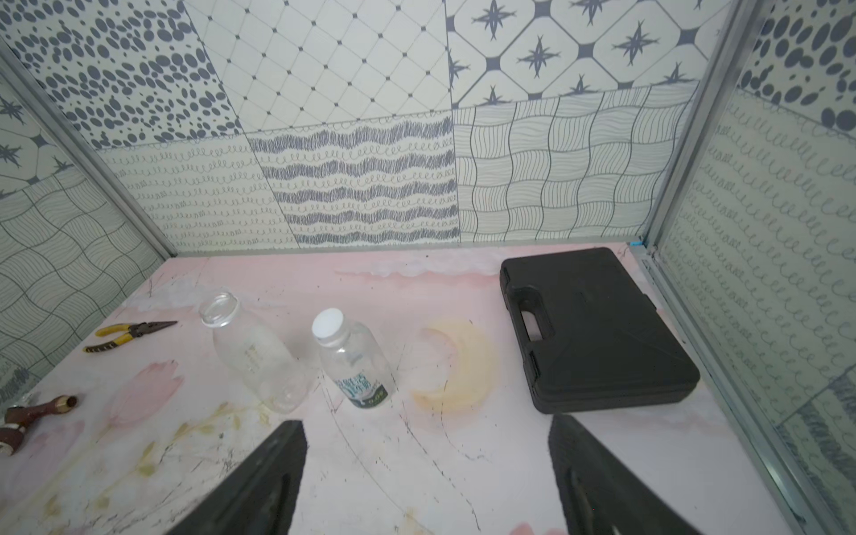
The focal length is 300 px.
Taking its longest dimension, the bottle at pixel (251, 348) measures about 196 mm.
